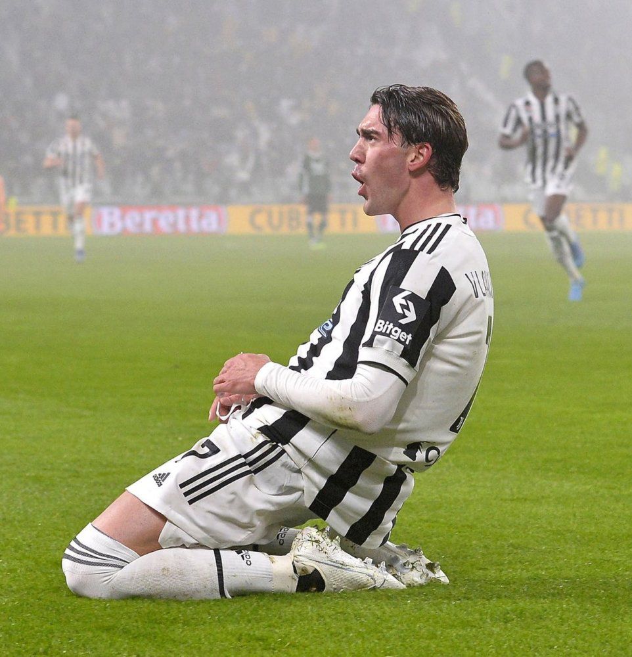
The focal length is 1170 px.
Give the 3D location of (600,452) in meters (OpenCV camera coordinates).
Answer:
(1.18, 0.51, 4.86)

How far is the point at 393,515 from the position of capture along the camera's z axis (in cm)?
291

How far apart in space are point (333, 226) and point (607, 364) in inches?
1059

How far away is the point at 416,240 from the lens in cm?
264

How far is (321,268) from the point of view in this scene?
57.9 feet

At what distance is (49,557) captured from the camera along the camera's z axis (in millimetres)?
3238

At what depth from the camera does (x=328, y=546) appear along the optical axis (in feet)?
9.57

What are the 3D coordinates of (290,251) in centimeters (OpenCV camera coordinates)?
(-52, -153, 2328)

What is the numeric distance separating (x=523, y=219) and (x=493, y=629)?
33.8 m

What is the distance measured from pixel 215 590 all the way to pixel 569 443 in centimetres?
263

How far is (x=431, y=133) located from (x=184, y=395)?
3.89 meters

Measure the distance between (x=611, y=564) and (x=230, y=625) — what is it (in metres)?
1.15

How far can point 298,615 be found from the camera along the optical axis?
2.69 m

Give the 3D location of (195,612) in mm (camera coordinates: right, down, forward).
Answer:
(-281, 662, 2727)

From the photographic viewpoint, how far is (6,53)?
38.6 meters

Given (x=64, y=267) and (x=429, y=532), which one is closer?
(x=429, y=532)

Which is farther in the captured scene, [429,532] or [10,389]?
[10,389]

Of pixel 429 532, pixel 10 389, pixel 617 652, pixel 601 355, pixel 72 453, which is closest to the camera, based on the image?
pixel 617 652

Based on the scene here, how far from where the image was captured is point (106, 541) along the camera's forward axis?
9.20 ft

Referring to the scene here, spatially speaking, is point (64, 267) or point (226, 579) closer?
point (226, 579)

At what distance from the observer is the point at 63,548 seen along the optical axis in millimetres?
3340

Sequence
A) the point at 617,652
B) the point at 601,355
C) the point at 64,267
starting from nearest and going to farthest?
the point at 617,652
the point at 601,355
the point at 64,267

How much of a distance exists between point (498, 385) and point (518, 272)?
1045cm
